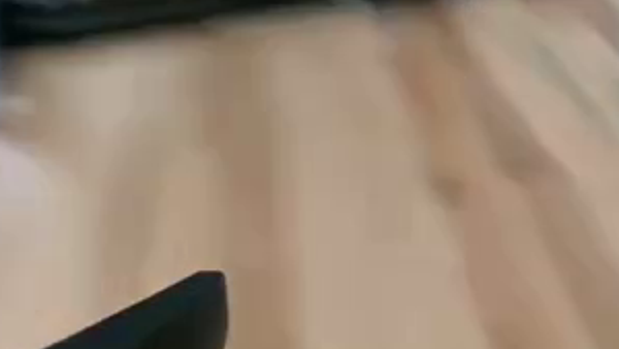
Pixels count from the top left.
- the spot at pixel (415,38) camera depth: 55.4 centimeters.
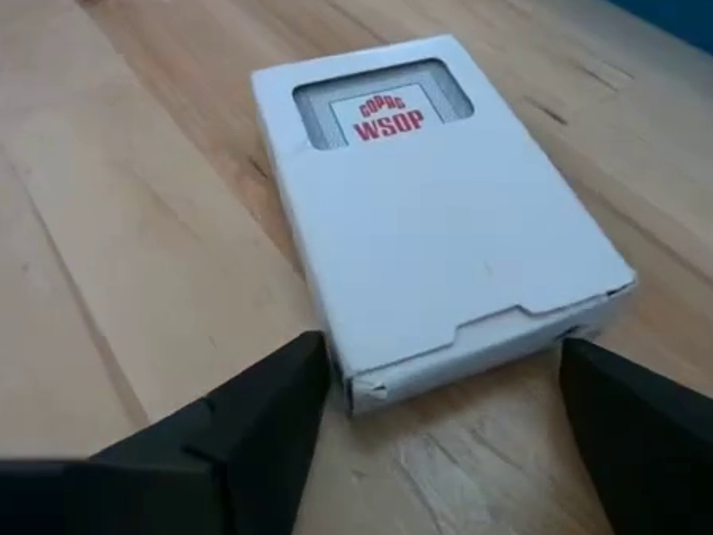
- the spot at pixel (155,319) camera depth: 11.2 centimeters.
